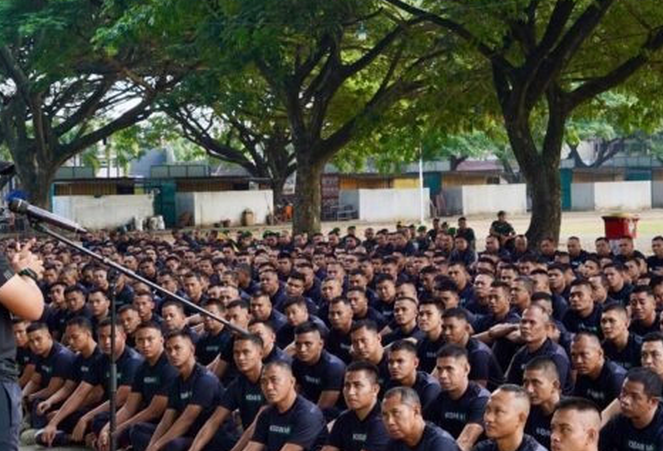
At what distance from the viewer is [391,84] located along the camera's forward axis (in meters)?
26.2

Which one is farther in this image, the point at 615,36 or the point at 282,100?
the point at 282,100

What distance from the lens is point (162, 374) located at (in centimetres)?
906

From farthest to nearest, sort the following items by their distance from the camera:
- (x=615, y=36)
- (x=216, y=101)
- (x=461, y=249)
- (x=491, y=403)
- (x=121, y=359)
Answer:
(x=216, y=101), (x=615, y=36), (x=461, y=249), (x=121, y=359), (x=491, y=403)

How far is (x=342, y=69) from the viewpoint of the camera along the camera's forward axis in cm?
2478

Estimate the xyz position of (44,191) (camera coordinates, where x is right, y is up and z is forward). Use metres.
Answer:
(-8.42, 1.00, 34.09)

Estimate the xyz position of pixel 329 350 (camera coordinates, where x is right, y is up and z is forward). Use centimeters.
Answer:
(-2, -113, 1028)

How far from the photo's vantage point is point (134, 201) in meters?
44.7

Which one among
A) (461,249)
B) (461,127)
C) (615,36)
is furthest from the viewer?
(461,127)

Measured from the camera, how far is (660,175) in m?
56.8

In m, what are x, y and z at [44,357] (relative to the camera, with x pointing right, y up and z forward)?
(-2.67, -1.23, 10.77)

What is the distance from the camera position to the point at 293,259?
51.8ft

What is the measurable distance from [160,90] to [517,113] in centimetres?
1342

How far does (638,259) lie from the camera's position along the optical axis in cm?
1280

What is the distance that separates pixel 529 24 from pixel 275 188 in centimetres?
1952

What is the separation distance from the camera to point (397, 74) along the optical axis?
28.3m

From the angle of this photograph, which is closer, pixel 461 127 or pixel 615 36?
pixel 615 36

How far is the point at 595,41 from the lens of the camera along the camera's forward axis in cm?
2112

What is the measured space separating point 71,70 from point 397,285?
1946 cm

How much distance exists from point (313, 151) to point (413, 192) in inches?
912

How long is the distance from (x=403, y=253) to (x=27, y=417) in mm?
7475

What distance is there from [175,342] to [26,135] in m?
26.6

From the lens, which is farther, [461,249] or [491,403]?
[461,249]
